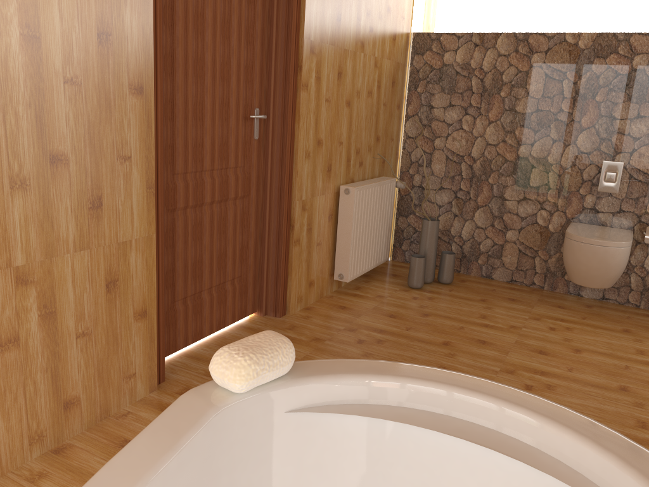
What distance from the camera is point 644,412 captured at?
2.37m

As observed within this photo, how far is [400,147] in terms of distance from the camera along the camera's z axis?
4.25 m

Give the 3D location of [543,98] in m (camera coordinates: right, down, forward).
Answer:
(1.45, -0.96, 3.72)

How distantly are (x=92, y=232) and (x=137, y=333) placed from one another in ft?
1.55

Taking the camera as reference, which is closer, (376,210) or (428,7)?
(376,210)

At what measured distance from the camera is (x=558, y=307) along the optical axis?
11.9ft

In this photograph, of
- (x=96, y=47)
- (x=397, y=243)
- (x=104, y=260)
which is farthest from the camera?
(x=397, y=243)

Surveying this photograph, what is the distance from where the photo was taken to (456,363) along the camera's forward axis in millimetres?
2725

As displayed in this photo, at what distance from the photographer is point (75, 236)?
6.00 ft

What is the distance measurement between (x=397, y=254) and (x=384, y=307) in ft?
3.55

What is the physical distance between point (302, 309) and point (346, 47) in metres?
1.54

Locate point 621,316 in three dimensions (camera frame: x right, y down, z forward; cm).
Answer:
(186, 46, 352)

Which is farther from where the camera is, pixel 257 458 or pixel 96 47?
pixel 96 47

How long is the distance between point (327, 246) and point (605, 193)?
1.85 m

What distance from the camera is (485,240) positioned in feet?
13.4

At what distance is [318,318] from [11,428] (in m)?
1.72

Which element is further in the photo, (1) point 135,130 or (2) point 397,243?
(2) point 397,243

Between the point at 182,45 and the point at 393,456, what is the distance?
1.89 metres

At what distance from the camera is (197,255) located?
8.63ft

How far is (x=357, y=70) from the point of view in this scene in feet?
11.2

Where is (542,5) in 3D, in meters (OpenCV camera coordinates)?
(1.40, -1.53, 3.62)

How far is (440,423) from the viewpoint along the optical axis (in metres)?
1.01

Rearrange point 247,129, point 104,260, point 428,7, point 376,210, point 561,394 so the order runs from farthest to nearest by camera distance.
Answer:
point 428,7, point 376,210, point 247,129, point 561,394, point 104,260
